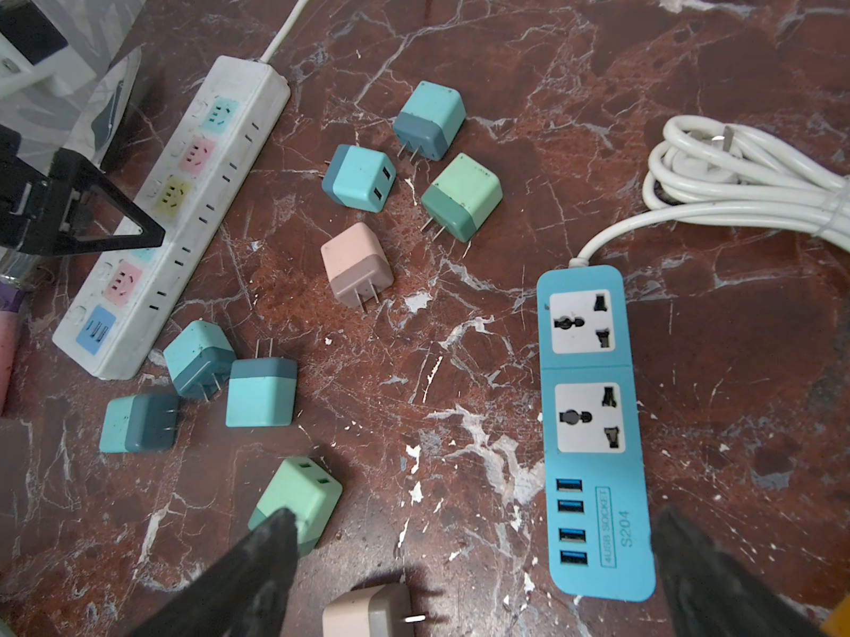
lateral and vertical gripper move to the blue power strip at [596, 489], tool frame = 0.062 m right, 0.066 m down.
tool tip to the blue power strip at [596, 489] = 0.112 m.
